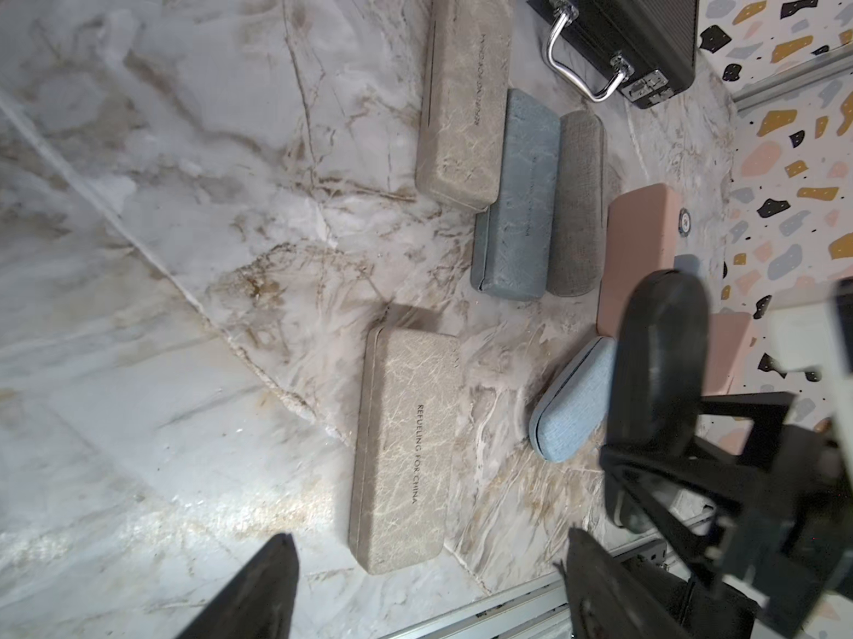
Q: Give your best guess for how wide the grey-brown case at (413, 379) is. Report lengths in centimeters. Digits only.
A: 7.0
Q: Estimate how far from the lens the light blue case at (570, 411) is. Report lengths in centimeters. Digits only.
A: 36.0
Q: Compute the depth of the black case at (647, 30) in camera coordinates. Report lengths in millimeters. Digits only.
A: 369
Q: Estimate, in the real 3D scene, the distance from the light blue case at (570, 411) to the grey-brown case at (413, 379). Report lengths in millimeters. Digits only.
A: 185
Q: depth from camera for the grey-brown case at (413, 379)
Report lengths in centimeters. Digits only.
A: 25.8
